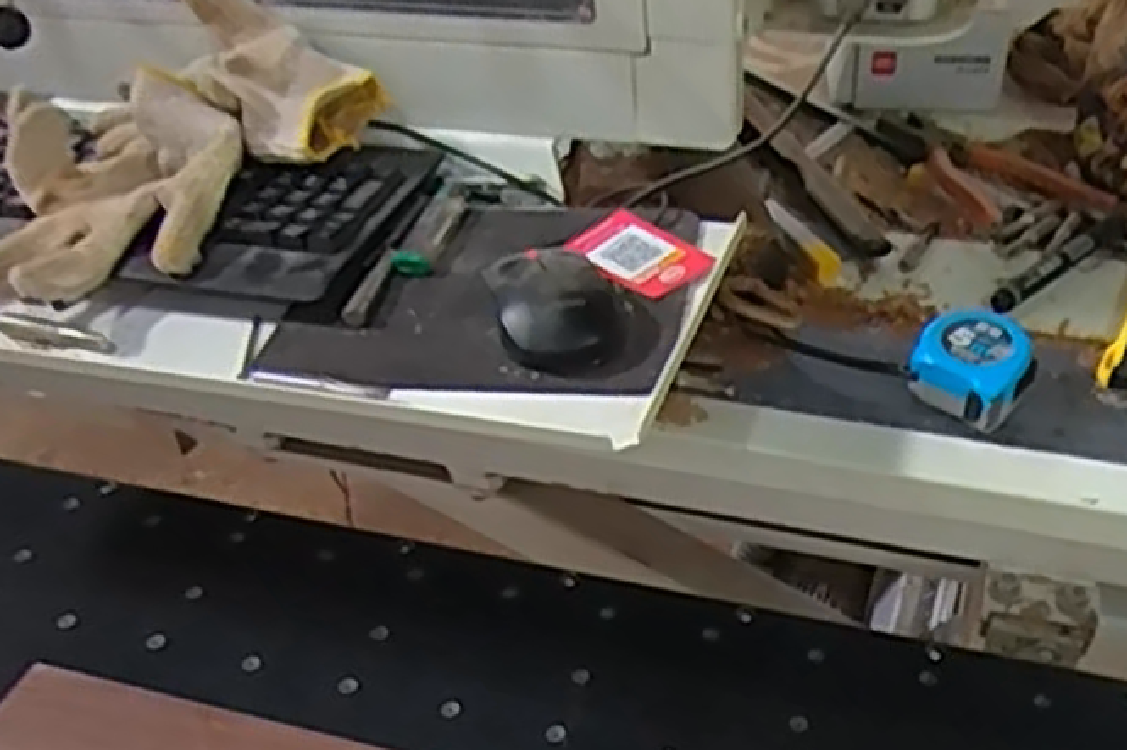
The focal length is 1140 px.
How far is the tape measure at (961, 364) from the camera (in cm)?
68.7
